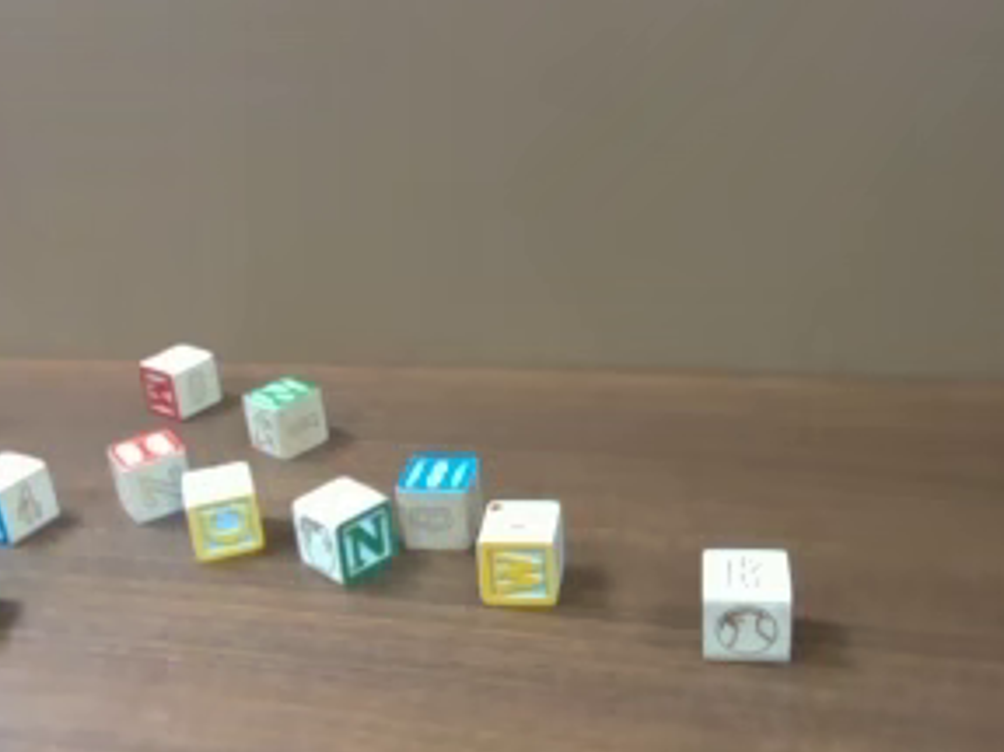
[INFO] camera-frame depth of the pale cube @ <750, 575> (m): 0.398
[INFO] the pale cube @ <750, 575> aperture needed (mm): 30
